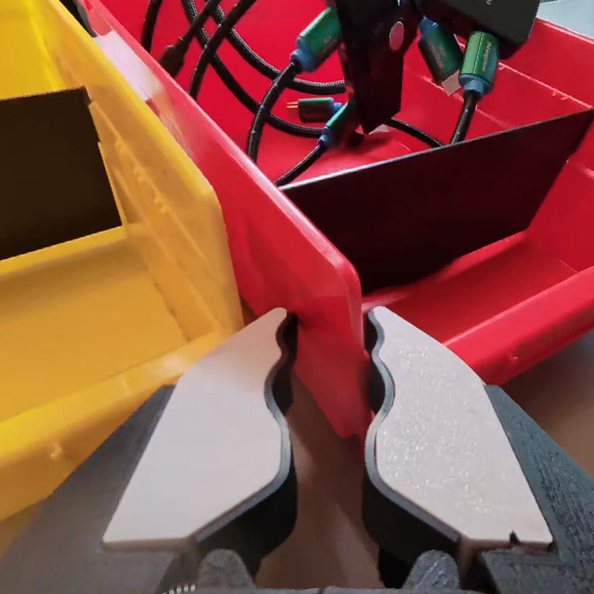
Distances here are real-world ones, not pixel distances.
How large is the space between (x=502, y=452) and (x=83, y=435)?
0.392ft

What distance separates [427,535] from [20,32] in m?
0.37

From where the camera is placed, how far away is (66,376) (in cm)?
19.9

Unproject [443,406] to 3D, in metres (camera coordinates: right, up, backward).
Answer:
(0.032, -0.024, -0.084)

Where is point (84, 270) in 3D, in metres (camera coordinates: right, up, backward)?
(-0.118, 0.012, -0.249)

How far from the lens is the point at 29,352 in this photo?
209mm

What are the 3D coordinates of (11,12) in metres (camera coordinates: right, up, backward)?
(-0.173, 0.172, -0.294)

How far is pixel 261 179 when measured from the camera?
0.13 meters

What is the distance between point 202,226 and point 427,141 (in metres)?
0.22

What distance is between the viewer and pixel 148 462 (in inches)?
2.93

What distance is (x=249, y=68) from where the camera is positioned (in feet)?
1.05

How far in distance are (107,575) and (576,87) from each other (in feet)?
0.95

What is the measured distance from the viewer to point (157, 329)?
219 mm

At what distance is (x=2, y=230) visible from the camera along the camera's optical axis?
0.771ft

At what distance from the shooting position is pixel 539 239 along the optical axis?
25.0cm

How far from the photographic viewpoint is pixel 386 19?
0.741 feet
